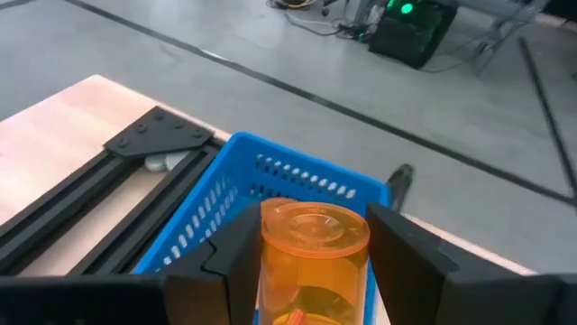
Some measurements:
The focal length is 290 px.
**Question:** How far are the point at (x=215, y=207) and the point at (x=113, y=155) from each other, in inches?
**Answer:** About 4.1 in, straight-line.

**Question:** How far are the point at (x=169, y=145) and the point at (x=233, y=73) from each other, in inches?
**Answer:** About 74.4 in, straight-line.

**Question:** How far are the point at (x=292, y=181) and the point at (x=242, y=220) from each other, in inches?
**Answer:** About 5.5 in, straight-line.

**Question:** For this photo, is the point at (x=187, y=51) or the point at (x=292, y=181) closer to the camera?
**Answer:** The point at (x=292, y=181), it seems.

**Question:** The point at (x=242, y=220): more than 2 in from the lens or not?
**Answer:** Yes

**Question:** For this image, determine the depth of the point at (x=233, y=73). Answer in inches.
**Answer:** Approximately 79.1 in.

**Question:** please estimate depth for the point at (x=215, y=207)
Answer in inches.
**Answer:** Roughly 7.9 in from the viewpoint.

**Question:** Depth reading at the point at (x=113, y=155), in inches?
**Answer:** Roughly 9.3 in from the viewpoint.

